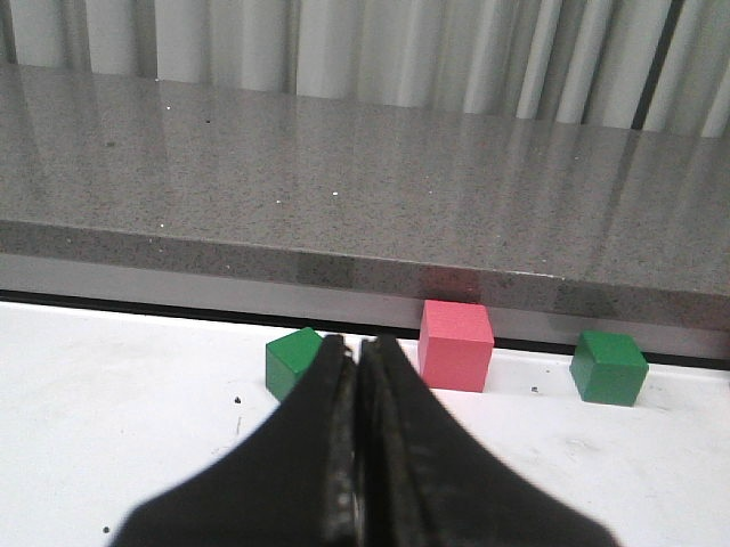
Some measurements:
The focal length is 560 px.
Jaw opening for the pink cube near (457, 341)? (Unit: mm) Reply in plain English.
Something like 67 mm.
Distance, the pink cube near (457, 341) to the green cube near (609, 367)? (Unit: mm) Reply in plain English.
It's about 141 mm.
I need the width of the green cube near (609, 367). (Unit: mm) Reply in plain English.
Around 67 mm across.
